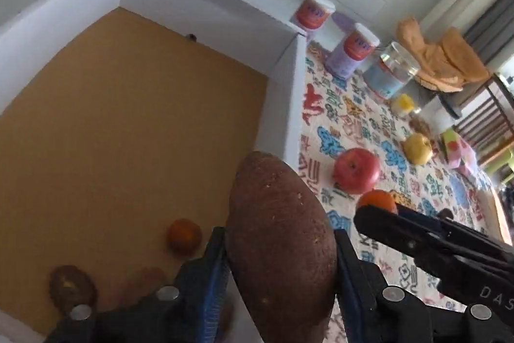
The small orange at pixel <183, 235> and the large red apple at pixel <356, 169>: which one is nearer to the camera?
small orange
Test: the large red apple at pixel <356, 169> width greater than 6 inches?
No.
